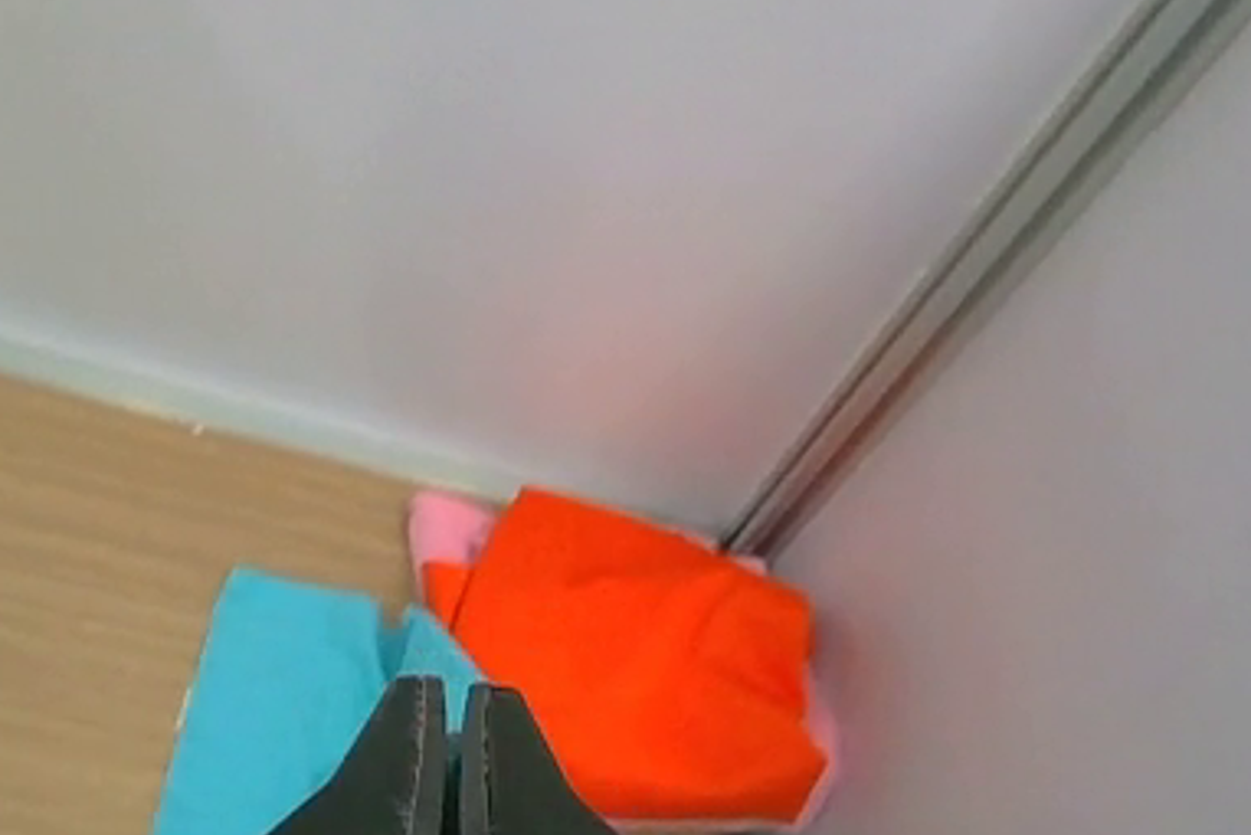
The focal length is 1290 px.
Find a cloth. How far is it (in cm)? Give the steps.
Pixel: (653, 649)
Opposite edges: (427, 604), (834, 739)
Size in pixels = √((834 − 427)² + (739 − 604)²) = 429 px
Physical size ≈ 23.6 cm
Distance from the camera = focal length × physical size / size in pixels = 1290 × 23.6 / 429 = 71.0 cm
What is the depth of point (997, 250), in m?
0.653
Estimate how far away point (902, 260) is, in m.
0.695
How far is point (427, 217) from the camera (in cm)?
69.5
